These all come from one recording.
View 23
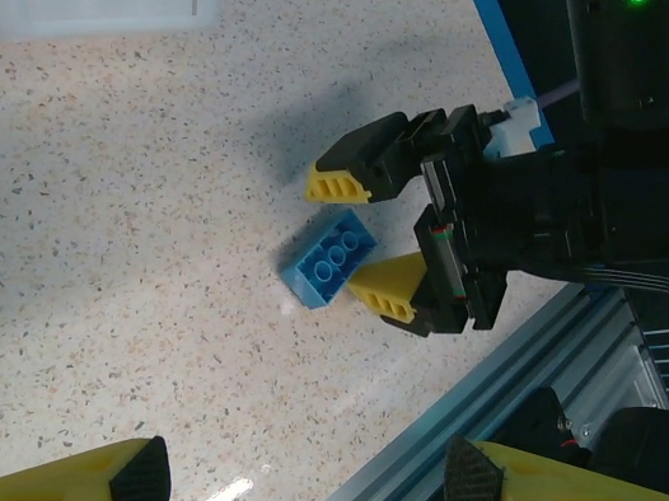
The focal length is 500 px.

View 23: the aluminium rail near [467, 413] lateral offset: Right 124 millimeters
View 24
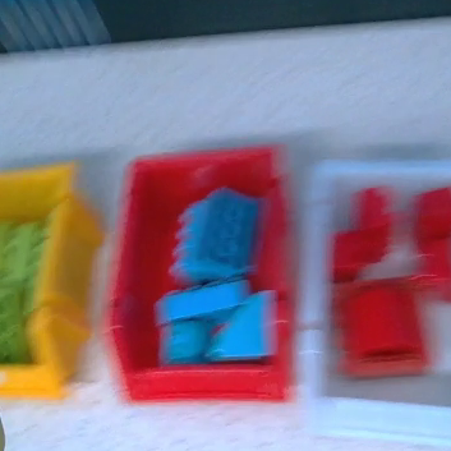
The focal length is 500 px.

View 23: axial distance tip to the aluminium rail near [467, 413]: 232 millimeters
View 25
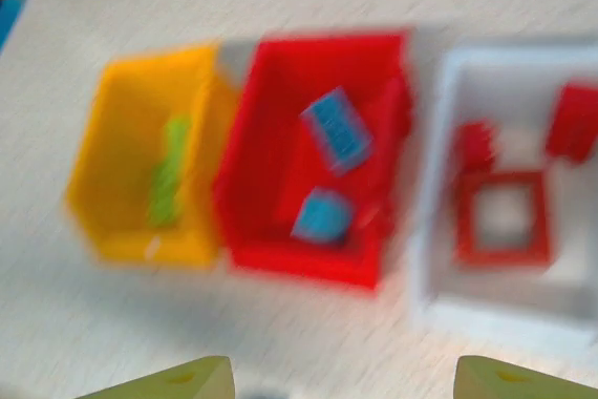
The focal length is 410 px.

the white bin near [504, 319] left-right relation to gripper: Right
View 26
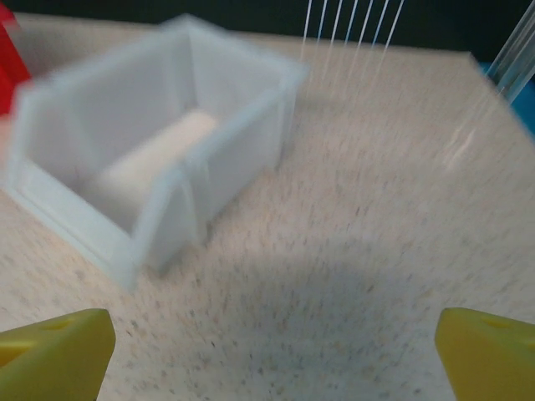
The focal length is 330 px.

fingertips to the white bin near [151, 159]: 212 millimeters
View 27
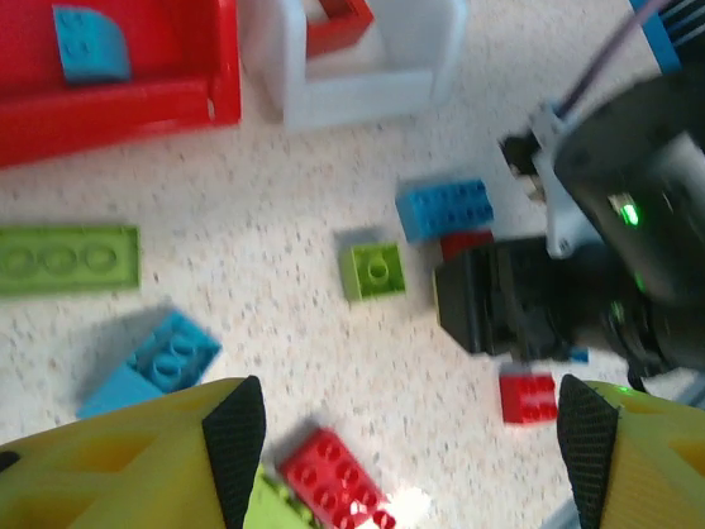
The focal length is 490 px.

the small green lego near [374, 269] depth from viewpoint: 293 millimeters
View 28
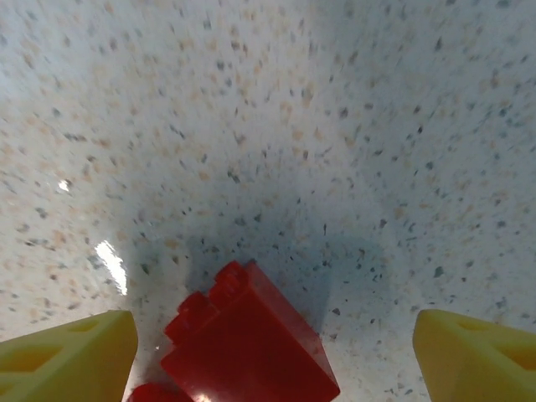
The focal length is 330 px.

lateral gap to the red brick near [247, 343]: Left 7 millimeters
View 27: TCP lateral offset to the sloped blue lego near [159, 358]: Left 114 millimeters
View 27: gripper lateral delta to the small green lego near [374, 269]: Left 23 millimeters
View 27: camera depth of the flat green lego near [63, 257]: 227 millimeters
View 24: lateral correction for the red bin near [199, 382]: Left
